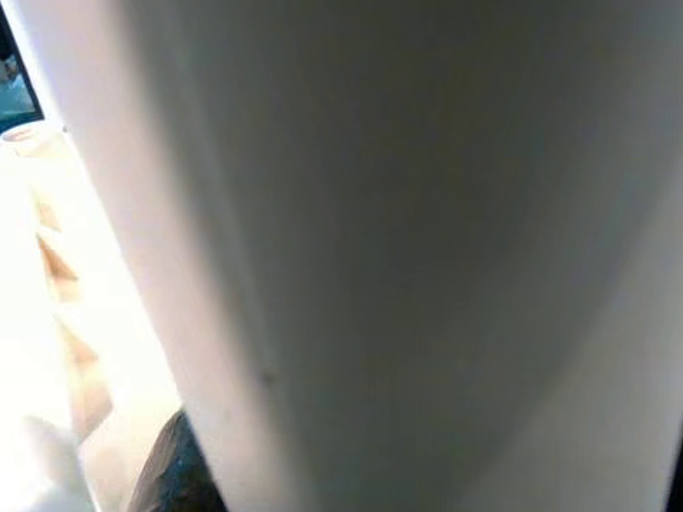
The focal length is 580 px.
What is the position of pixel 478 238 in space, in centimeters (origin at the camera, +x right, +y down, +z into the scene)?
(1.1, -0.1, 4.8)

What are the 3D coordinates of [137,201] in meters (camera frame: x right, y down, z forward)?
(-0.019, -0.005, 0.056)

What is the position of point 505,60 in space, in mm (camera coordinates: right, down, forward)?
(12, -15, 42)

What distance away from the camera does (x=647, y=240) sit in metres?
0.052

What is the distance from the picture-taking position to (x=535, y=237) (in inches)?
1.91

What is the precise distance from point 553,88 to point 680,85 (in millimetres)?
13

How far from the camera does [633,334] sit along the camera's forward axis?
5.6 cm

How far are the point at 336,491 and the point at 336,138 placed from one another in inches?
1.48

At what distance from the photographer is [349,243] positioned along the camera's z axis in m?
0.048

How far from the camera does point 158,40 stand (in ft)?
0.149

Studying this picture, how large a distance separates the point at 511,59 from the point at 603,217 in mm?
17

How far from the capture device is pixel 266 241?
0.162ft

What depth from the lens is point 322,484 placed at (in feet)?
0.202

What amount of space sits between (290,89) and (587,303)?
3.2cm

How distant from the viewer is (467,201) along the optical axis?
0.046 metres

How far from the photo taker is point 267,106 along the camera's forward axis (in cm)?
4.4

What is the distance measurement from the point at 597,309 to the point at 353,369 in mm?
23
